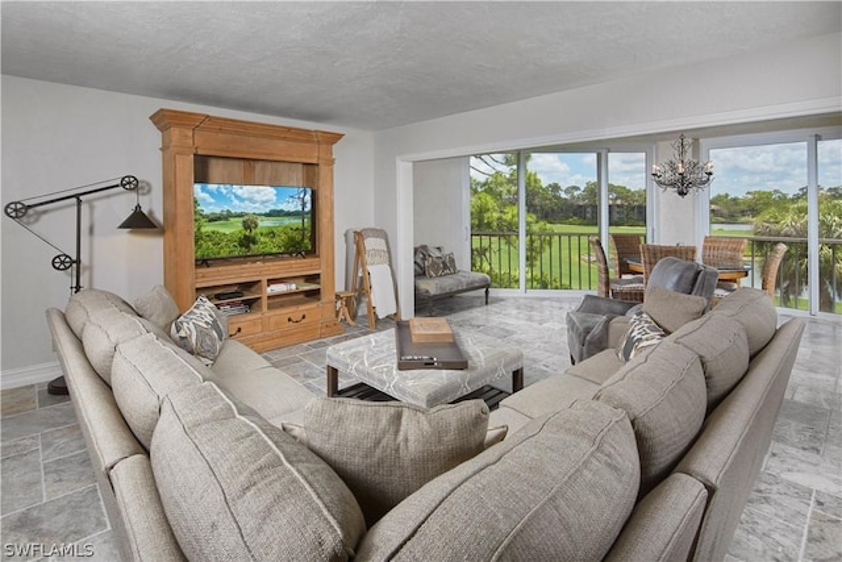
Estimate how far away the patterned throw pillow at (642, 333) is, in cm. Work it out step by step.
Edge pixels: (618, 356), (663, 328)
True size ≈ 26.8 cm
Apparent size = √((663 − 618)² + (356 − 328)²) = 53 px
Focal length ≈ 450 px
Depth = focal length × true size / apparent size = 450 × 26.8 / 53 = 227.5 cm
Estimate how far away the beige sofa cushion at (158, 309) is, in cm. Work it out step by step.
Edge pixels: (139, 295), (169, 333)
True size ≈ 27.3 cm
Apparent size = √((169 − 139)² + (333 − 295)²) = 48 px
Depth = focal length × true size / apparent size = 450 × 27.3 / 48 = 255.9 cm
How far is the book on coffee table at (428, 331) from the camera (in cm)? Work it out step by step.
Edge pixels: (409, 330), (452, 330)
True size ≈ 27.9 cm
Apparent size = 452 − 409 = 43 px
Depth = focal length × true size / apparent size = 450 × 27.9 / 43 = 292.0 cm
